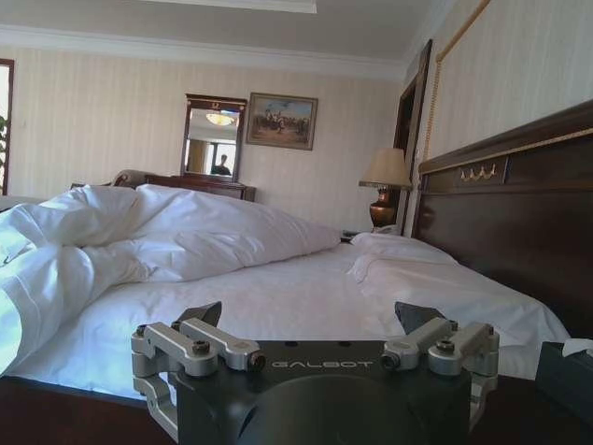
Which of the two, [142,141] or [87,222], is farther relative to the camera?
[142,141]

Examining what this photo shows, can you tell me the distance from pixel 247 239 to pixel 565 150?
1.01 metres

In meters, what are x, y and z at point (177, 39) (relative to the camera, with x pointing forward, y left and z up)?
(4.260, 1.397, 2.149)

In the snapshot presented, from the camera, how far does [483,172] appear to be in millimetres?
1512

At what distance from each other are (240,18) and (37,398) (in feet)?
11.88

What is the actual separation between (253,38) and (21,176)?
3442mm

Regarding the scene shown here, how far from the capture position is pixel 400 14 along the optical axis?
3130 mm

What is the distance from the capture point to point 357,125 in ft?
13.92

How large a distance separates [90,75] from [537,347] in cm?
522.7

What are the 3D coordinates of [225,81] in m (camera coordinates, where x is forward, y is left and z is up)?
(4.334, 0.849, 1.674)

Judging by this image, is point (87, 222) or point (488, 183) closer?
point (87, 222)

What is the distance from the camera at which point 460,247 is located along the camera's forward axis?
1.69 meters

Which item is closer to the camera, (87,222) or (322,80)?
(87,222)

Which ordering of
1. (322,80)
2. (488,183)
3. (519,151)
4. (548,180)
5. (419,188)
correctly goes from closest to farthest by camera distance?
(548,180), (519,151), (488,183), (419,188), (322,80)

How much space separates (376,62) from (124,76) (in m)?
3.03

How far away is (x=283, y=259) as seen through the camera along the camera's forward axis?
158.5cm

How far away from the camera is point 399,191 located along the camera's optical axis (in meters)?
3.31

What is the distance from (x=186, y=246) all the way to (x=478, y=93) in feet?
5.21

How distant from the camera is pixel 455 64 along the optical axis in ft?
7.47

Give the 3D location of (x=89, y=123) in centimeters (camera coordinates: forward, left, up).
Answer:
(450.4, 259.5, 123.4)

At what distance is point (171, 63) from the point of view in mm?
4369

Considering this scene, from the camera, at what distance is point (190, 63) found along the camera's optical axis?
435.1cm

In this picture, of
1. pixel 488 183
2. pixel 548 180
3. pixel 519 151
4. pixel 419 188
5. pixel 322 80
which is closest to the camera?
pixel 548 180
